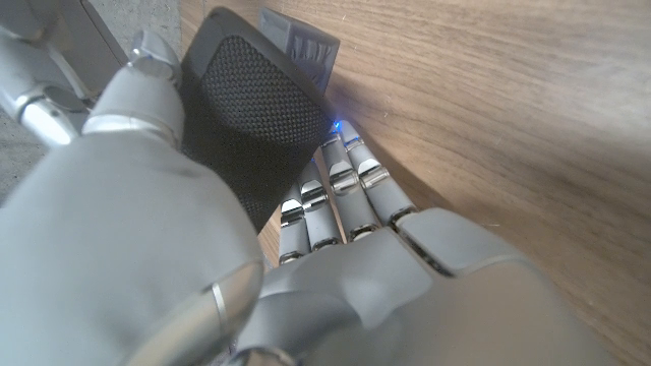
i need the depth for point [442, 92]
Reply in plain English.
149 mm.
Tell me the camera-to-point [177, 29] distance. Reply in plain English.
Depth: 655 mm.
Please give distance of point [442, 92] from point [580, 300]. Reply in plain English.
Around 124 mm, point to point.
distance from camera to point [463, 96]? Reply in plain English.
It's roughly 140 mm from the lens.
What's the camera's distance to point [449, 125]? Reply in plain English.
Approximately 148 mm.
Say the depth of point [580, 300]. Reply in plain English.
Looks like 112 mm.
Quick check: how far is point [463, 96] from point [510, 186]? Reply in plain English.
Roughly 56 mm.
